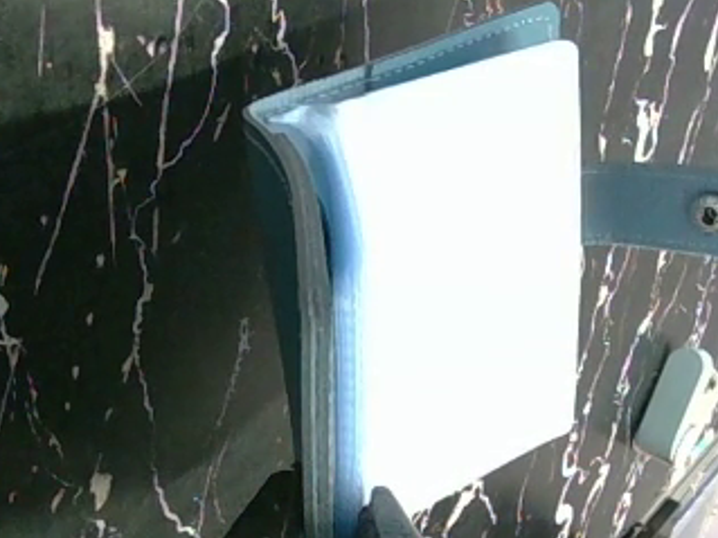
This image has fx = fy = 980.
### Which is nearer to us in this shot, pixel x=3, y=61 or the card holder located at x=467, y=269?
pixel x=3, y=61

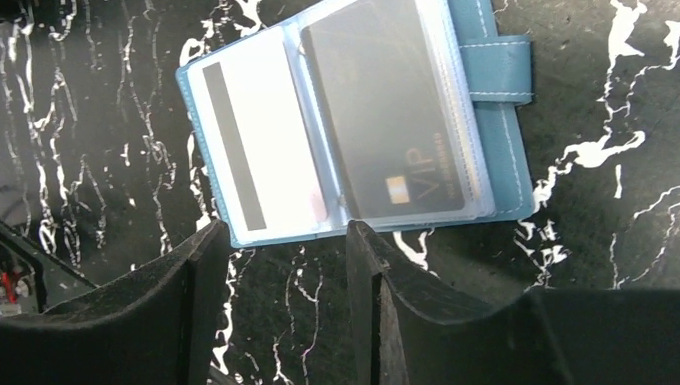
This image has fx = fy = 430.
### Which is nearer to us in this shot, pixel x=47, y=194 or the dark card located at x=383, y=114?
the dark card located at x=383, y=114

